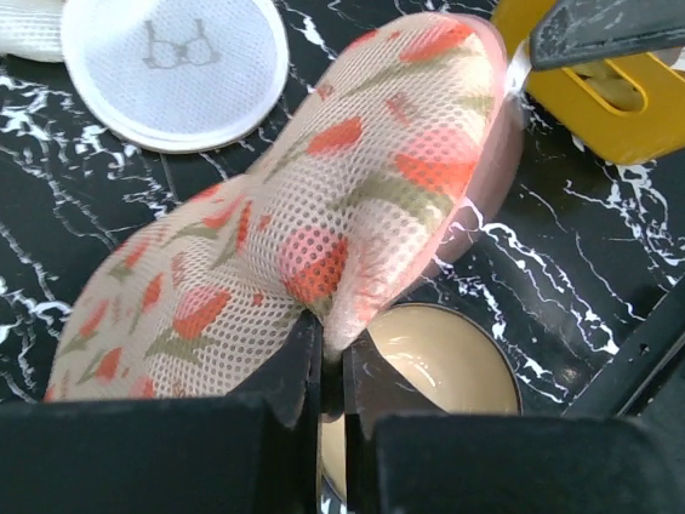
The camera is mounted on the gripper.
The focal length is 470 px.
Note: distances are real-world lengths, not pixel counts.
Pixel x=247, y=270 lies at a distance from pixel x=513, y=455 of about 128 mm.
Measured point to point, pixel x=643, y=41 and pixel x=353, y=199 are 110 mm apart.
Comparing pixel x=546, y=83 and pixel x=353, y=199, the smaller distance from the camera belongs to pixel x=353, y=199.
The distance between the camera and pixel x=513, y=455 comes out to 33 mm.
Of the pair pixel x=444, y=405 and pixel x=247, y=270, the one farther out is pixel x=444, y=405.
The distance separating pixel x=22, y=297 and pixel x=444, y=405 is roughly 293 mm.
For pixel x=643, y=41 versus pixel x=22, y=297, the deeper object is pixel x=22, y=297.
